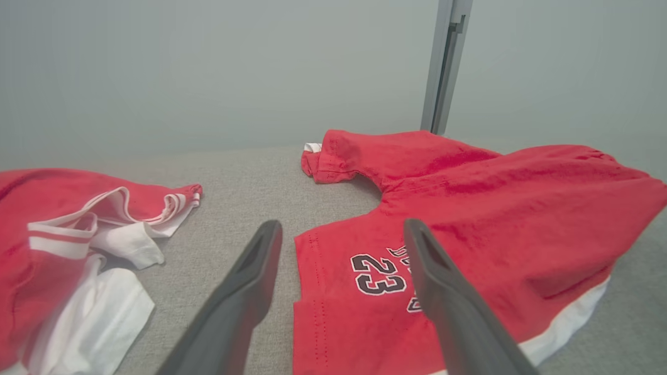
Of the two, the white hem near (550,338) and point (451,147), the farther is point (451,147).
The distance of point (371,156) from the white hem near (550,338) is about 20 cm.
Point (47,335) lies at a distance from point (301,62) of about 57 cm.
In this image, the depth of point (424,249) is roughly 9 cm.
